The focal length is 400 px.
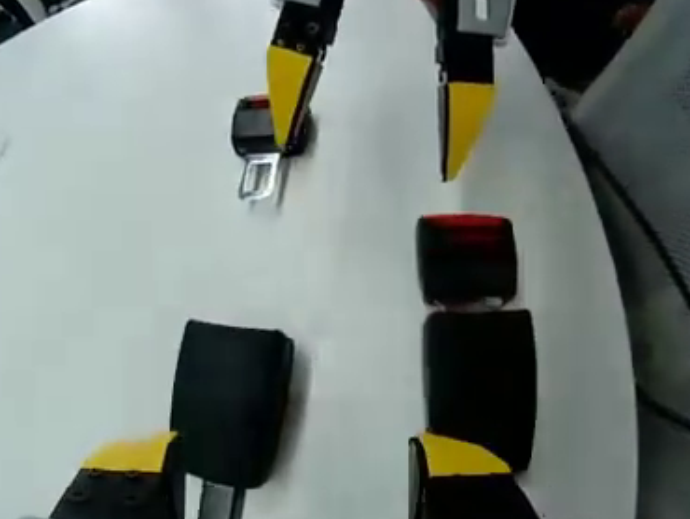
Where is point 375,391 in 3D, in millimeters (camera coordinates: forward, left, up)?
(176, -15, -61)

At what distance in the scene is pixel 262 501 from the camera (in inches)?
6.08

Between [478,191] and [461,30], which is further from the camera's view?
[478,191]

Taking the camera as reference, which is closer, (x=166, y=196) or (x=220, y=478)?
(x=220, y=478)

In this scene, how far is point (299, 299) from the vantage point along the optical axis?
200 millimetres

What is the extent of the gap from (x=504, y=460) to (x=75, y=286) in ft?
0.85

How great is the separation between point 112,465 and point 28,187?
1.010ft

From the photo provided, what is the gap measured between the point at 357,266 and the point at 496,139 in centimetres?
13.1

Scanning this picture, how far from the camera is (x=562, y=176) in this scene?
0.735ft

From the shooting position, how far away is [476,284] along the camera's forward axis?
17.9 cm

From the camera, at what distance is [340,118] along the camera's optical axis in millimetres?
257

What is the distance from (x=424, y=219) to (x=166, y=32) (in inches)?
14.14

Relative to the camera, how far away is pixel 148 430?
6.69 inches

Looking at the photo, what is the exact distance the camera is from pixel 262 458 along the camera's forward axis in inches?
5.91

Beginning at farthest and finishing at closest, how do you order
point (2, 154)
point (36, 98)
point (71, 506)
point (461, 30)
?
1. point (36, 98)
2. point (2, 154)
3. point (461, 30)
4. point (71, 506)

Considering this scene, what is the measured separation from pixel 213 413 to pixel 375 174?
0.16 m

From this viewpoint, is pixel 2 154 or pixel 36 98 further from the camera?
pixel 36 98

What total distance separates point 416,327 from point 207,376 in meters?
0.10

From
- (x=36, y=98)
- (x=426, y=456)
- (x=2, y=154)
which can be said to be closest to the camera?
(x=426, y=456)

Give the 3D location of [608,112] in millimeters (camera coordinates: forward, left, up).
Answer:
(219, -190, 98)

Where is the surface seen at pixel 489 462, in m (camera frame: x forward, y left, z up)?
(0.086, -0.038, -0.051)

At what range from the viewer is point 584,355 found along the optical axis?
17.4cm

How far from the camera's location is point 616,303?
18.4cm
